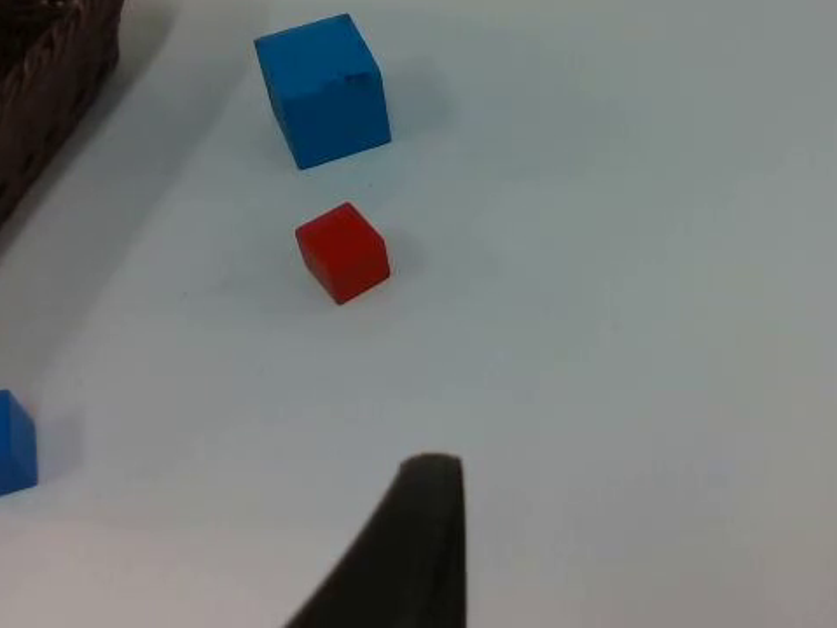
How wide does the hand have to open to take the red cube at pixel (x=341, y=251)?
About 0.035 metres.
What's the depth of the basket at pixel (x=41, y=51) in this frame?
It's roughly 0.478 metres from the lens.
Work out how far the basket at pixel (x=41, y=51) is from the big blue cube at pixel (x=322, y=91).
The distance is about 0.123 metres.
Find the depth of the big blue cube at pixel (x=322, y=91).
The depth is 0.498 metres.
